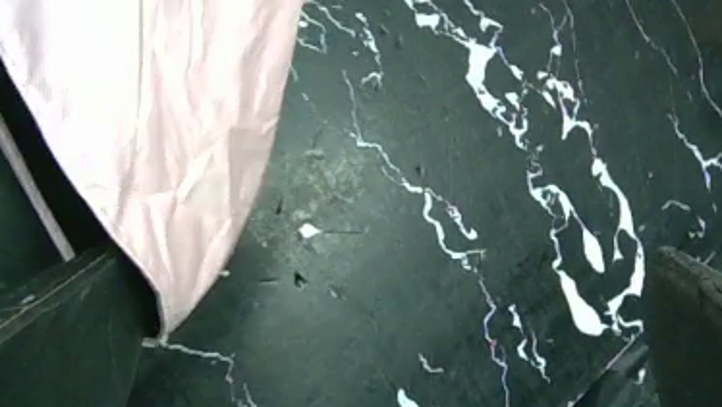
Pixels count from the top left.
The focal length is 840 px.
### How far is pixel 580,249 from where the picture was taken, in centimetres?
26.6 cm

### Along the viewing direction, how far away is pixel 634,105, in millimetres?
278 mm

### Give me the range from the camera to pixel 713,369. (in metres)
0.116 m

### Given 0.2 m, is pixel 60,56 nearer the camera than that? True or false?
true

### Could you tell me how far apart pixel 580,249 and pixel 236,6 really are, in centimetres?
14.1 cm

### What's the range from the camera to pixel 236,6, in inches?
7.2 in

